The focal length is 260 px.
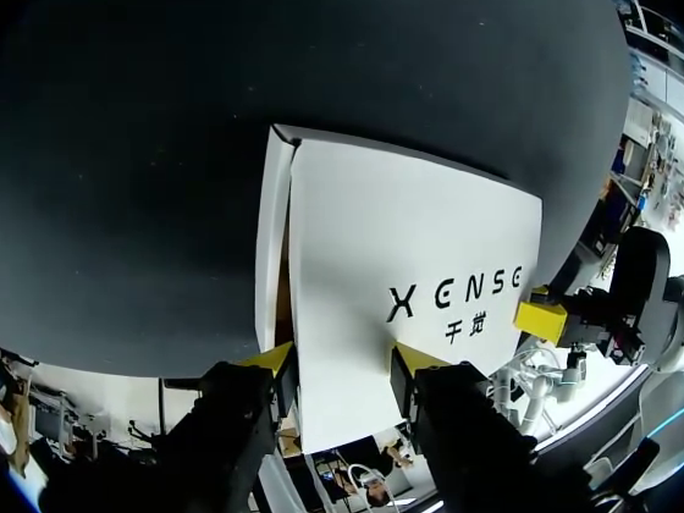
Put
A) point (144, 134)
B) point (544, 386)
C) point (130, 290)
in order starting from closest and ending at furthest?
point (144, 134), point (130, 290), point (544, 386)

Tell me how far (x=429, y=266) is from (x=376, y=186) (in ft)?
0.172

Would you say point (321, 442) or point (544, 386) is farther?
point (544, 386)

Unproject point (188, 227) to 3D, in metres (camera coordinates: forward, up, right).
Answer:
(0.117, 0.015, -0.080)

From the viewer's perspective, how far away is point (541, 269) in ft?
1.244

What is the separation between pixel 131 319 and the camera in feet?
0.438

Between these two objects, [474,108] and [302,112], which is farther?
[474,108]

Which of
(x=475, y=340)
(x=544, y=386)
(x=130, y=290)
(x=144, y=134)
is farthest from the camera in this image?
(x=544, y=386)

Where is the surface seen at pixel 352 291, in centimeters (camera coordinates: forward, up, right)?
(11.0, -1.5, 0.4)

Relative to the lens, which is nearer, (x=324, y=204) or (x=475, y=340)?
(x=324, y=204)

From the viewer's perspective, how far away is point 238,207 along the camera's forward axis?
0.401 ft

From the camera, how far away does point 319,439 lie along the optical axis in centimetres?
13.0

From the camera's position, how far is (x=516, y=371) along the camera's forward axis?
4.562 ft

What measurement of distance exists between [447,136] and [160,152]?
0.159m

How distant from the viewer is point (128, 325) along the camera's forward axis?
135 millimetres

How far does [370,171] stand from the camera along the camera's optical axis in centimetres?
9.8

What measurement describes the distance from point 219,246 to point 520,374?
6.798 feet

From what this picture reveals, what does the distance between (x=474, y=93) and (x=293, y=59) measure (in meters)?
0.114

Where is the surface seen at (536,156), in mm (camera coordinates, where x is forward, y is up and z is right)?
(183, 96, 188)

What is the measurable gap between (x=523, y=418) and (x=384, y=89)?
1476mm

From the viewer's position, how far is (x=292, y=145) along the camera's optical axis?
0.085 metres

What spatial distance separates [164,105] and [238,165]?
0.158 feet

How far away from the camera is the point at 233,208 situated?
0.122m
